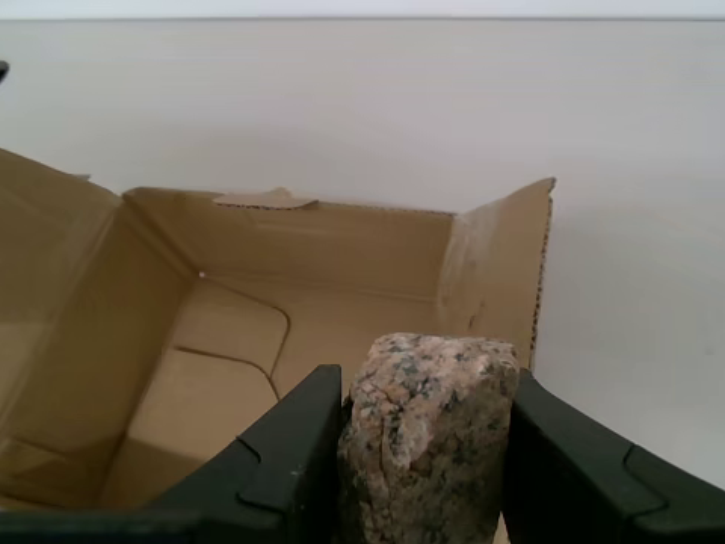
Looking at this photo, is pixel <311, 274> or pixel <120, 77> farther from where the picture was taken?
That's pixel <120, 77>.
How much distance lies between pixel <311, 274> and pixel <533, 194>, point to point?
0.22 meters
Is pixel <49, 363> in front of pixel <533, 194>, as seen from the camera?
No
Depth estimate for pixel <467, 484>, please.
About 0.08 meters.
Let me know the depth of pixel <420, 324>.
Roughly 0.39 meters from the viewpoint.
